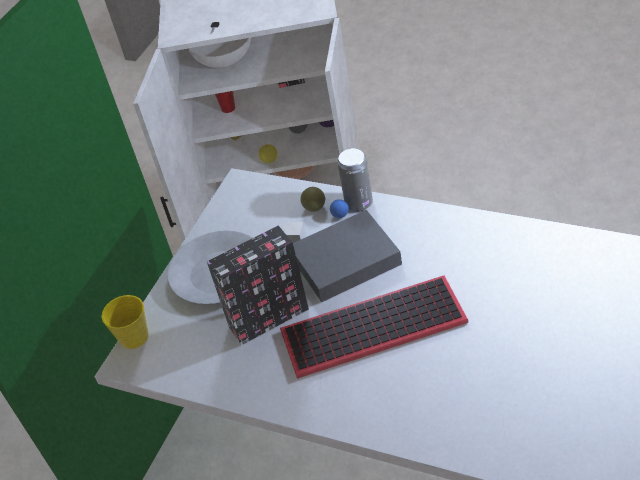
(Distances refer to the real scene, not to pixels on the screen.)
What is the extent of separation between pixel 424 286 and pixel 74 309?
90.3cm

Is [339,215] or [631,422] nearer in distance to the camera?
[631,422]

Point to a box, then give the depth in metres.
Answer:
(259, 284), 1.915 metres

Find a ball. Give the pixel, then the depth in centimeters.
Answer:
(339, 208), 218.1 centimeters

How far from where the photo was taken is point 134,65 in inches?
172.34

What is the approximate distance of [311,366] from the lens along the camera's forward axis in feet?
6.276

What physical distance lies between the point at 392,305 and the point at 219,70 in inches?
50.94

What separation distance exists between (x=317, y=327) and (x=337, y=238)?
0.228 meters

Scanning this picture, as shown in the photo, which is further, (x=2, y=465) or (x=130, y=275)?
(x=2, y=465)

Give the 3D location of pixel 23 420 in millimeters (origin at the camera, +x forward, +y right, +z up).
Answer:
(2291, -694, -423)

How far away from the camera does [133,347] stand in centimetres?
202.9

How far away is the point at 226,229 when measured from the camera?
2.242 m

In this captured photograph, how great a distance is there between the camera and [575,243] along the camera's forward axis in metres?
2.053

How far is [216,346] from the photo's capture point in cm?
200.3

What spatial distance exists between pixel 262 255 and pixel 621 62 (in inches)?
98.12

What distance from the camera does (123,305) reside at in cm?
203.7

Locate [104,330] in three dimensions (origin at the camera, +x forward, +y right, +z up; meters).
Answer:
(2.531, -0.557, -0.234)

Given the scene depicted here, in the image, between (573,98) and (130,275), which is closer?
(130,275)

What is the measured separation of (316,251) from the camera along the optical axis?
6.859ft
